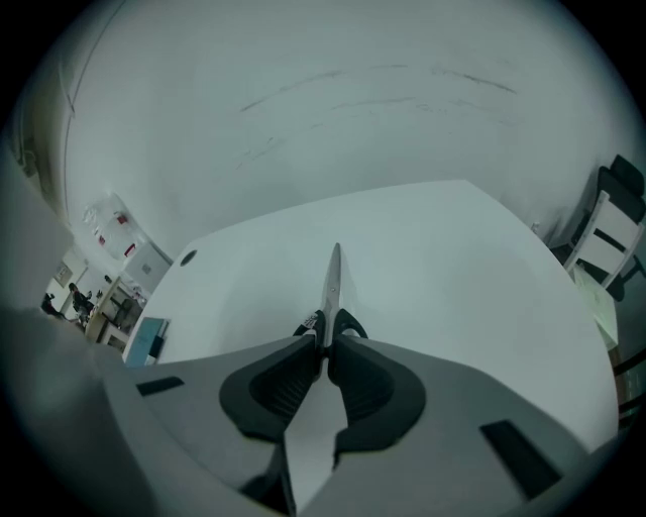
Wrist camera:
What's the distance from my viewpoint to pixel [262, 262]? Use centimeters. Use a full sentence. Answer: The distance from the camera to pixel [262, 262] is 25.1cm.
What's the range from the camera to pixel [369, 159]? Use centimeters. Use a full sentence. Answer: Pixel [369, 159] is at a depth of 43.5cm.
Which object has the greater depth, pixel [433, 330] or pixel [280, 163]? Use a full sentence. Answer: When pixel [433, 330] and pixel [280, 163] are compared by camera distance, the farther is pixel [280, 163].
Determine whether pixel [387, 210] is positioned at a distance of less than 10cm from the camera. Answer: No
